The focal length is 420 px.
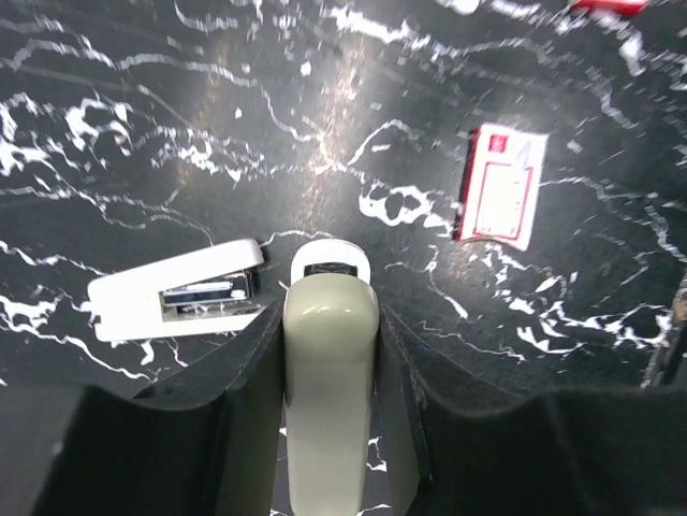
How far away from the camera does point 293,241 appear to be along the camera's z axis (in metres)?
0.262

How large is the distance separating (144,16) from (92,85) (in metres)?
0.053

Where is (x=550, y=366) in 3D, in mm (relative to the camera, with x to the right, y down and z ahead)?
(134, 65, 260)

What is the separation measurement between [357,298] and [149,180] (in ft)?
0.650

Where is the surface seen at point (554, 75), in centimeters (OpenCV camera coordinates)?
(12.8, -10.9, 24.4)

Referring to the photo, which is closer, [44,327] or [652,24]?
[652,24]

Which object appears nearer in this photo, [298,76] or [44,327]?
[298,76]

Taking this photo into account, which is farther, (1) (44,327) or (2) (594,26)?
(1) (44,327)

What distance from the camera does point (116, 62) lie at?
257 millimetres

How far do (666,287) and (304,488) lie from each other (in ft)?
0.803

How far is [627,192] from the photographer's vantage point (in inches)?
9.78

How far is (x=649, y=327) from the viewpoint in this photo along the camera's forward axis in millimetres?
255

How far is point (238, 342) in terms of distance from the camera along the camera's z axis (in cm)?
10.3

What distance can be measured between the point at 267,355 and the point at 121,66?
0.788 feet

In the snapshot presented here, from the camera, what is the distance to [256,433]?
0.296 feet

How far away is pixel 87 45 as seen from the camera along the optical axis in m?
0.257

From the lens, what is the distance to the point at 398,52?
0.812ft

